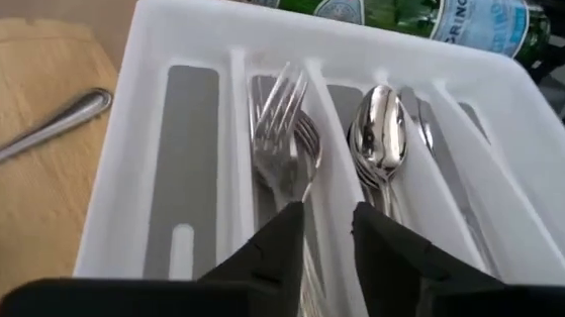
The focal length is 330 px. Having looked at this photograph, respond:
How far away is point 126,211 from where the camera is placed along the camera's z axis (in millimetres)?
155

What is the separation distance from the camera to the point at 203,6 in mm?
216

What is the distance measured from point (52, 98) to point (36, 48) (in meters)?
0.04

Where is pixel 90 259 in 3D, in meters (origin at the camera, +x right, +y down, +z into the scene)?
(-0.069, 0.036, 0.117)

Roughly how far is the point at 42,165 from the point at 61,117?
1.28 inches

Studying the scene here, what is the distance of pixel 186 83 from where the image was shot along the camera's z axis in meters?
0.23

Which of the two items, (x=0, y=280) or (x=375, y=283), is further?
(x=0, y=280)

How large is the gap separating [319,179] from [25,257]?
0.15m

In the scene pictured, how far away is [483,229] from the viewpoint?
22.1cm

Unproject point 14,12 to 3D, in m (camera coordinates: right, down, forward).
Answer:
(-0.188, -0.103, 0.233)

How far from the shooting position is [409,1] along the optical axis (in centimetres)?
26.1

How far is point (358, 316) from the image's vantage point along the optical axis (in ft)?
0.52

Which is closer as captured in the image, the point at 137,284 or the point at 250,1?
the point at 137,284

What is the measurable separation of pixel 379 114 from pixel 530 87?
0.15 m

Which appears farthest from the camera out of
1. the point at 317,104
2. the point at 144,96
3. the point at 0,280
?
the point at 317,104

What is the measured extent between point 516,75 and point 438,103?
2.74 inches

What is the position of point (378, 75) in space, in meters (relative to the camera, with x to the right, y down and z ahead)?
(0.081, -0.070, 0.273)

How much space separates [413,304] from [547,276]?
184 mm

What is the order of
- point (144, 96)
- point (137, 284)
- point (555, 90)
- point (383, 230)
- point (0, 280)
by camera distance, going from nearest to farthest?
point (137, 284)
point (383, 230)
point (0, 280)
point (144, 96)
point (555, 90)

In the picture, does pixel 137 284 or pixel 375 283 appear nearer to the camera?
pixel 137 284

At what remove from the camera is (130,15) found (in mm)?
260

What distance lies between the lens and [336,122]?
210mm

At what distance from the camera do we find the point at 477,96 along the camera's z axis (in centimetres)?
29.7
